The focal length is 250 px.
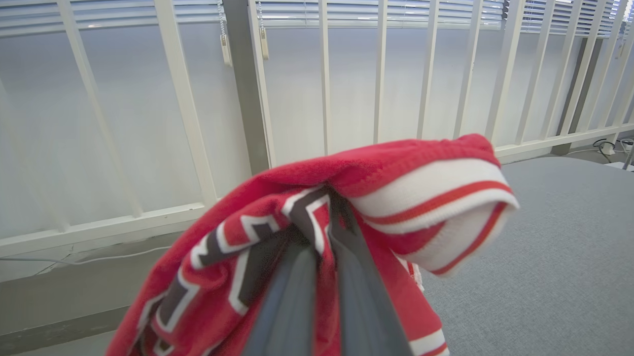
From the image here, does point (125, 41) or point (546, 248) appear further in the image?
point (125, 41)

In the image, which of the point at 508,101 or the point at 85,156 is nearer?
the point at 85,156

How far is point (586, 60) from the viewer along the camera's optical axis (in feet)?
3.607

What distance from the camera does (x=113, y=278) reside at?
69.0 cm

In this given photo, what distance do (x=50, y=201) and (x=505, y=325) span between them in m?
0.992

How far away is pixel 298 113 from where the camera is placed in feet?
3.207

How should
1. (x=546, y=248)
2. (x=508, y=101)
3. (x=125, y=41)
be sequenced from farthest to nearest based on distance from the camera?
(x=508, y=101), (x=125, y=41), (x=546, y=248)

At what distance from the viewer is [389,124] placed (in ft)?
3.294

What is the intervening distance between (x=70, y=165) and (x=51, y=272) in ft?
1.160

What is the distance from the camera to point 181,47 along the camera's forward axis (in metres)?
0.611

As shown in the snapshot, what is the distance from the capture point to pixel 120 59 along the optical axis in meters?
0.763

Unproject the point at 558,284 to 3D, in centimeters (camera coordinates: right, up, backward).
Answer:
(29.1, -12.9, -28.4)

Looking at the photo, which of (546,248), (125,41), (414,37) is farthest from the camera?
(414,37)

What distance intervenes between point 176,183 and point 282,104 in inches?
20.58

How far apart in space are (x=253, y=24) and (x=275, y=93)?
27.9 cm

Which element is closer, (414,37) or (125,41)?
(125,41)

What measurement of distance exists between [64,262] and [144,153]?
42.0cm

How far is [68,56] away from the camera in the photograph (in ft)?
2.336

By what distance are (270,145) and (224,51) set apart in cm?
35.6

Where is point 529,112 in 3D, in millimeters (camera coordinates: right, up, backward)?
(973, 303, -1098)

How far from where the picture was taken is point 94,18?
586 mm

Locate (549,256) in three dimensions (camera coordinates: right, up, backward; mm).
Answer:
(316, -107, -322)

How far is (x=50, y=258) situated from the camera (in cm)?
77.0
